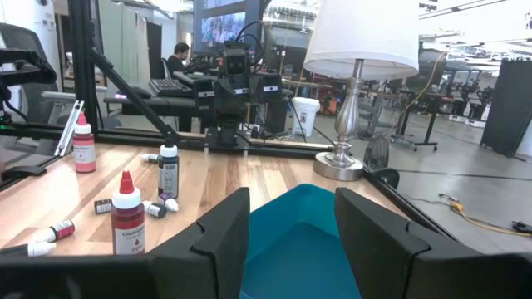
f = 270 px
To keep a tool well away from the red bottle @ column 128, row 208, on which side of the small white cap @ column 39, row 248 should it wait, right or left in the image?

left

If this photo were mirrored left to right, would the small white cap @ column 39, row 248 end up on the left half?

no

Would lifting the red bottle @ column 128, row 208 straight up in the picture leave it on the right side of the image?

no

